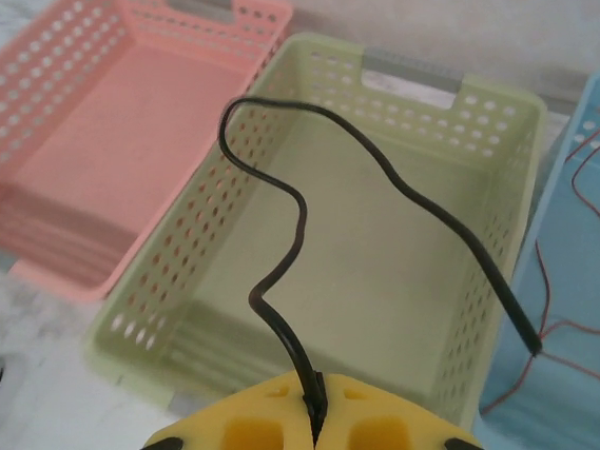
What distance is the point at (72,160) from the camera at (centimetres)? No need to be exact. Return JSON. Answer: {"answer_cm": 40}
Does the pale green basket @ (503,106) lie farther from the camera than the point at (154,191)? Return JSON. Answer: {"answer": false}
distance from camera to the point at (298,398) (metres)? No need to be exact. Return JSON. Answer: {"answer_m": 0.08}
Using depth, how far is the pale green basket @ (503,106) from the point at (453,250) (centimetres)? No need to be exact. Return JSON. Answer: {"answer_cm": 12}
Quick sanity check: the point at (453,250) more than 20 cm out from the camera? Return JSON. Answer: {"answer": true}
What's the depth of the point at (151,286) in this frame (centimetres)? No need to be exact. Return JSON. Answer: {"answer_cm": 28}
